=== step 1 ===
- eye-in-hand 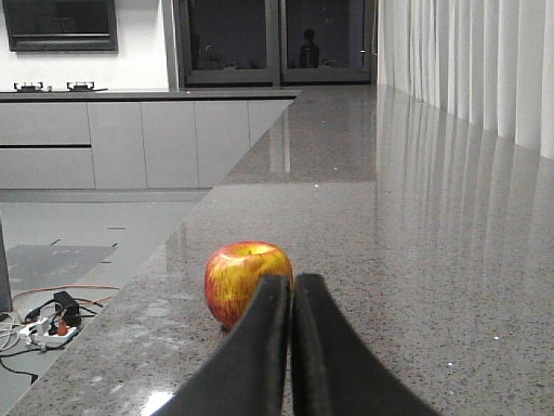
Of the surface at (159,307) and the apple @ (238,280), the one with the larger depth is the surface at (159,307).
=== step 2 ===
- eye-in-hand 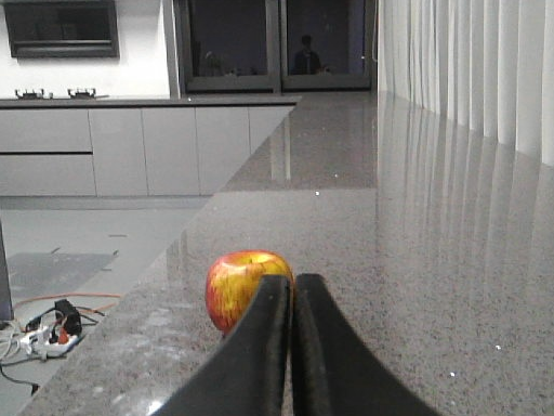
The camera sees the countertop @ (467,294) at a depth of 507 mm.
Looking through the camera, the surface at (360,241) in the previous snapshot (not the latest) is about 637 mm away.
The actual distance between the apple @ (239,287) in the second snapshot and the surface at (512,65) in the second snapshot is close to 1187 mm.
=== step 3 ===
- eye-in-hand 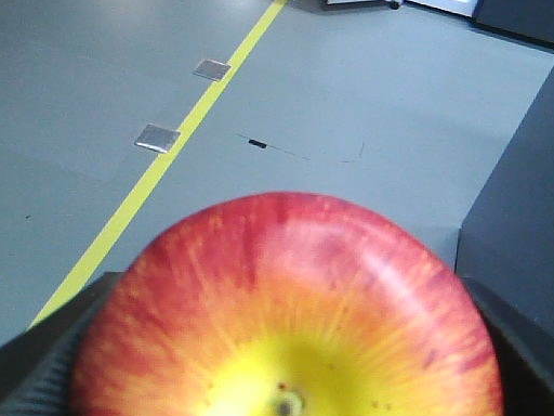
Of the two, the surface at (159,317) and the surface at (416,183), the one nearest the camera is the surface at (159,317).
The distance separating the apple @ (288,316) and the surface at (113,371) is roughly 29 mm.
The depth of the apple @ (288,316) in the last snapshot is 88 mm.
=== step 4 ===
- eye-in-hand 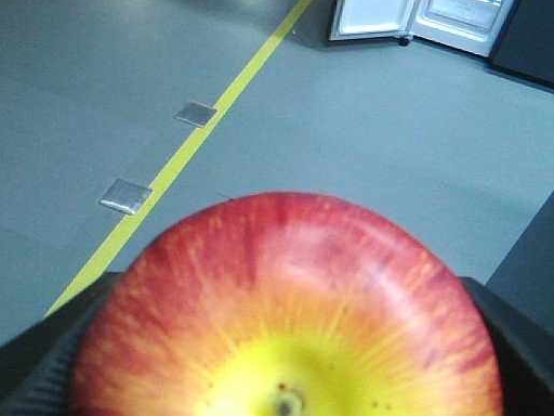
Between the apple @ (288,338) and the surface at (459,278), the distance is 38 mm.
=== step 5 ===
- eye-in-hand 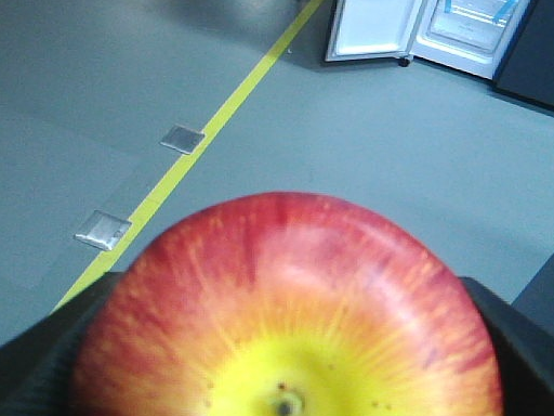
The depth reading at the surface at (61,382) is 86 mm.
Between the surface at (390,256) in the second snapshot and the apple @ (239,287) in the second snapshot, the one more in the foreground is the apple @ (239,287) in the second snapshot.
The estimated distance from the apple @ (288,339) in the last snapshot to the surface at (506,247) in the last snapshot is 1730 mm.
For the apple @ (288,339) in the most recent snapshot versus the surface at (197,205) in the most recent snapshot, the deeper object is the surface at (197,205) in the most recent snapshot.
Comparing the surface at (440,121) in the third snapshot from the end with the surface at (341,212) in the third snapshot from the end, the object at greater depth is the surface at (440,121) in the third snapshot from the end.
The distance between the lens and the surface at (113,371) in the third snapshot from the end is 87 mm.
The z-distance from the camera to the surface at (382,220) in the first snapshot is 714 mm.
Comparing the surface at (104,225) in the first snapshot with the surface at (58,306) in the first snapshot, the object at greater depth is the surface at (104,225) in the first snapshot.
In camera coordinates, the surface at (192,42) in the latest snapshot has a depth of 2234 mm.
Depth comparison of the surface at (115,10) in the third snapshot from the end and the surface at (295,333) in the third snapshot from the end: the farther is the surface at (115,10) in the third snapshot from the end.
